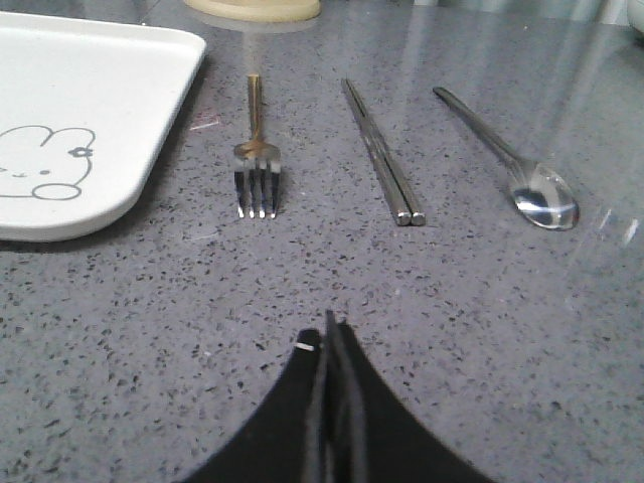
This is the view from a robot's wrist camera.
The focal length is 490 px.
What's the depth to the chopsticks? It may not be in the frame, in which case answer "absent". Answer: 0.285 m
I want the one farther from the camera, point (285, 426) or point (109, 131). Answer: point (109, 131)
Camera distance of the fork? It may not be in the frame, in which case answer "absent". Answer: 0.237 m
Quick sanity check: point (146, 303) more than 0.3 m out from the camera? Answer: no
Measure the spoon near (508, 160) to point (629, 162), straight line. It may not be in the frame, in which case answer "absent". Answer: 0.085 m
